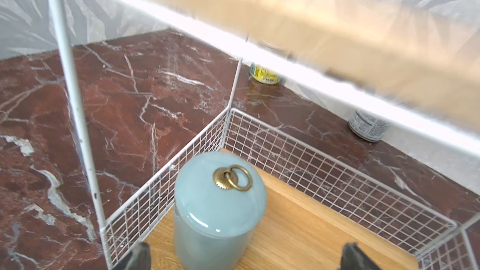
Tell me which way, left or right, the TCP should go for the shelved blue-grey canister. My answer: left.
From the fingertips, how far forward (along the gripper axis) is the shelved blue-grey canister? 8.1 centimeters or so.
